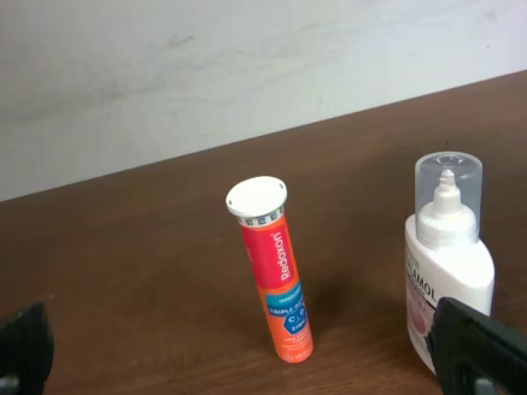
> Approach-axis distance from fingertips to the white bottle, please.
Approximately 8.8 centimetres.
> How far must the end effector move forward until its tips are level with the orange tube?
Approximately 11.4 centimetres.
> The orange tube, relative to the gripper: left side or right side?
Right.
